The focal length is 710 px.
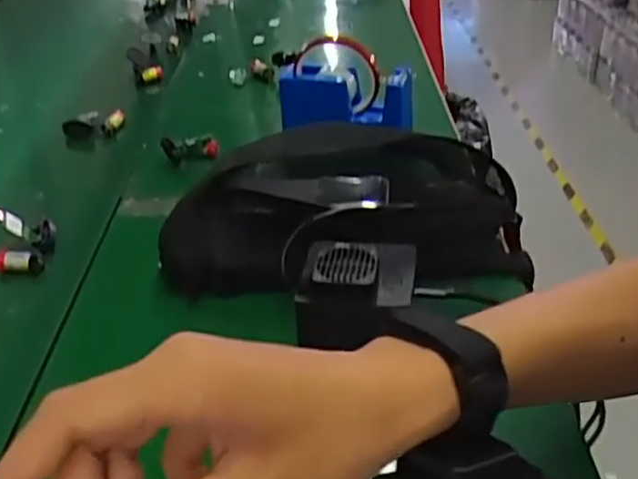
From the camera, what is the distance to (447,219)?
0.520 meters

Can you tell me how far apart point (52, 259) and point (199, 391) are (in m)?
0.439

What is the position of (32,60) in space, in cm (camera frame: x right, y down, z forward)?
(-51.4, -32.0, 126.6)

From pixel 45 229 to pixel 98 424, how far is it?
0.439m

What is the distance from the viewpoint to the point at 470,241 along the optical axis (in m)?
0.552

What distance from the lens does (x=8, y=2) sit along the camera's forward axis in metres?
1.308

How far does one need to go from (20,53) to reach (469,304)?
1061mm

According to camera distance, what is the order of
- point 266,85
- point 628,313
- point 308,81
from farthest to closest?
point 266,85 → point 308,81 → point 628,313

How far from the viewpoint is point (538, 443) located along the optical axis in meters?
0.425

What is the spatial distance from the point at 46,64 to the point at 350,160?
90.7cm

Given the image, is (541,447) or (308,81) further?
(308,81)

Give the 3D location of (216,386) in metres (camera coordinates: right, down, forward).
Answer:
(-0.033, 0.047, 0.228)

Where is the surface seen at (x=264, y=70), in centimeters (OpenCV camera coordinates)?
(-7.1, -21.9, 91.9)

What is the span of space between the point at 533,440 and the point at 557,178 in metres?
2.002

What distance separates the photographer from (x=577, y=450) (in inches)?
16.72

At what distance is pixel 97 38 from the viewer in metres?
1.261

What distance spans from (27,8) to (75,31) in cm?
12.9

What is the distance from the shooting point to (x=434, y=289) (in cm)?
49.8

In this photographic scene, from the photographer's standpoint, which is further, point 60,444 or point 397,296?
point 397,296

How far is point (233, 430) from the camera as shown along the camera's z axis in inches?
8.95

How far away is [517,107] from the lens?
278.2 cm

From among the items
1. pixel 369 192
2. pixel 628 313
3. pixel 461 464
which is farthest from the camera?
pixel 369 192

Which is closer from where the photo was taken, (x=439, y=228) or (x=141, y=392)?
(x=141, y=392)
